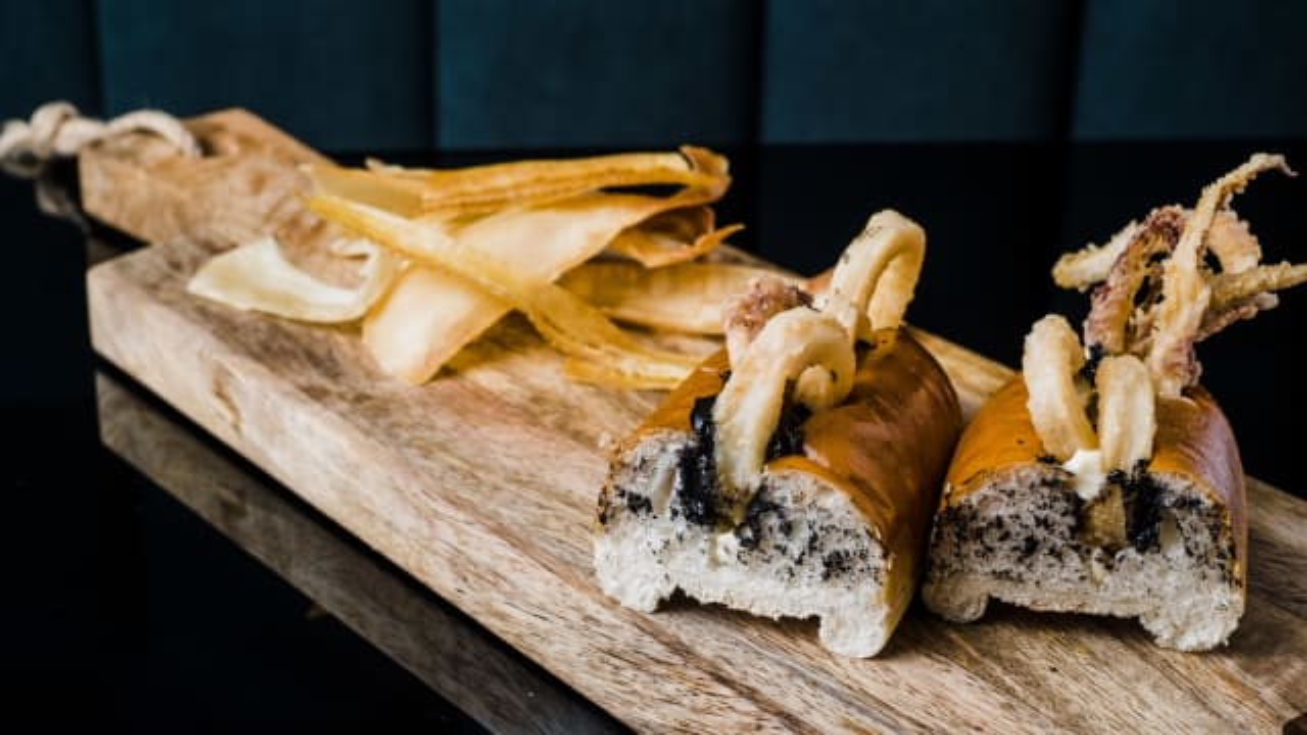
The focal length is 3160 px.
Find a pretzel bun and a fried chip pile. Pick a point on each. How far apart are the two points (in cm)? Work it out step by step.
Pretzel bun: at (795, 509), depth ≈ 69.8 cm
Fried chip pile: at (509, 262), depth ≈ 84.5 cm
Offset in the image plane ≈ 9.2 cm
Depth offset = 84.5 − 69.8 = 14.7 cm
Total distance = √(offset in the image plane² + depth offset²) = √(9.2² + 14.7²) = 17.3 cm
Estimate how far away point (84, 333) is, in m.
0.90
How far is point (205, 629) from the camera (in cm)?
73.5
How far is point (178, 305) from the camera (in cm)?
86.5
